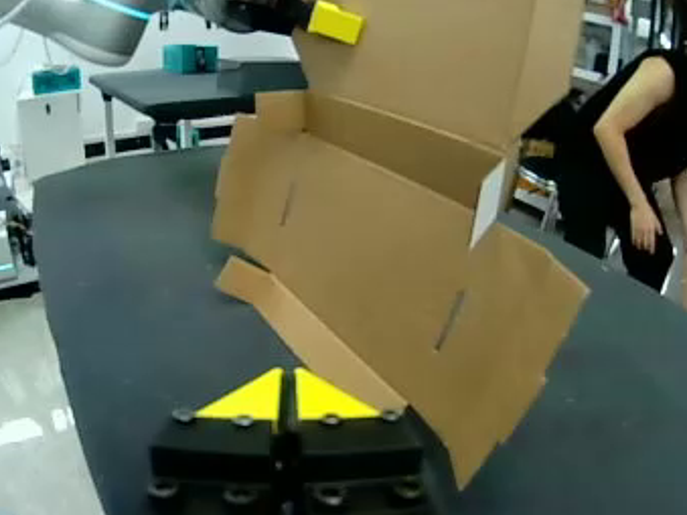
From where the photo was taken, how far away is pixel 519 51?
19.6 centimetres

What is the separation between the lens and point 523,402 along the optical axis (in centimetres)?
20.6

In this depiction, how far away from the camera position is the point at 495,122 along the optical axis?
0.215 metres

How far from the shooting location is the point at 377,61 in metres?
0.276

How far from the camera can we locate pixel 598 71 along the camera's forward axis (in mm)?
2123

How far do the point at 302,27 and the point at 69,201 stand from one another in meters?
0.467

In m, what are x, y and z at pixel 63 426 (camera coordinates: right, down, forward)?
(-0.780, 0.523, 0.967)

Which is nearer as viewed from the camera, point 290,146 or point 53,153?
point 290,146

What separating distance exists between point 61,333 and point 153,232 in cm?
21.3

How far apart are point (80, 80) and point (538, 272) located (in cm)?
291.5

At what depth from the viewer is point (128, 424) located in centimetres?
26.6

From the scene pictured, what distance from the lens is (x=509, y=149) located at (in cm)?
21.2

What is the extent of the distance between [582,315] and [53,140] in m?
2.930

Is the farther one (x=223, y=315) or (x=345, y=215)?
(x=223, y=315)

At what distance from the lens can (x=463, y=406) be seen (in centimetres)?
25.4

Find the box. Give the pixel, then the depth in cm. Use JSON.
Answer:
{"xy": [396, 215], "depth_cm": 29.2}

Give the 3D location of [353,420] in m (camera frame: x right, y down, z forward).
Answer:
(0.003, 0.037, 0.093)

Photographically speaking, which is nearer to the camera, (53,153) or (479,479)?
(479,479)
